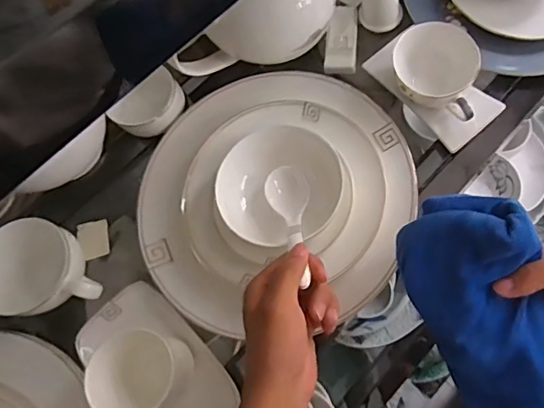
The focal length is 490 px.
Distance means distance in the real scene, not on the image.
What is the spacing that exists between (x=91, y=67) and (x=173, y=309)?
0.933 ft

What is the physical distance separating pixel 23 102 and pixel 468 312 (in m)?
0.48

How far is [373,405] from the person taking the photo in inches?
31.89

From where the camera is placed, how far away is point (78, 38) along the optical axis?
561mm

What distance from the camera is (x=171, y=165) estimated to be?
0.54 m

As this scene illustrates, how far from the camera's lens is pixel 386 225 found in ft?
1.56

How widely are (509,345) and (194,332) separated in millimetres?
280

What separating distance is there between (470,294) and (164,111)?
36.4cm

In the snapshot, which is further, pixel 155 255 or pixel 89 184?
pixel 89 184

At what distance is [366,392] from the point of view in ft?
2.69

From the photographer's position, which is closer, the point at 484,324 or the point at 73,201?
the point at 484,324

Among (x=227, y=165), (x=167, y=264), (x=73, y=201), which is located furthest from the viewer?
(x=73, y=201)

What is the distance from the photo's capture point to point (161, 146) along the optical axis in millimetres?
546

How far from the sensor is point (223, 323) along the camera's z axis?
1.566 feet

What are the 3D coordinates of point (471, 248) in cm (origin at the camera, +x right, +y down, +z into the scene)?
(14.8, 3.3, 34.3)

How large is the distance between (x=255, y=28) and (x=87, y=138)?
8.15 inches

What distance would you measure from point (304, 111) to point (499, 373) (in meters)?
0.31

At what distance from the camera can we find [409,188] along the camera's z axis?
0.47 meters

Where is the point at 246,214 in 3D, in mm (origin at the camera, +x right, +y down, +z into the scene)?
(-20, 8, 472)

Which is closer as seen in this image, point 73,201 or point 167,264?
point 167,264

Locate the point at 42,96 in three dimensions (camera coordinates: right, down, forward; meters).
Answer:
(-0.230, -0.115, 0.562)

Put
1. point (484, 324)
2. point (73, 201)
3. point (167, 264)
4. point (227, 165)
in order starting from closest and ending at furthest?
point (484, 324), point (227, 165), point (167, 264), point (73, 201)

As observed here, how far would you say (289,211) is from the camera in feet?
1.54
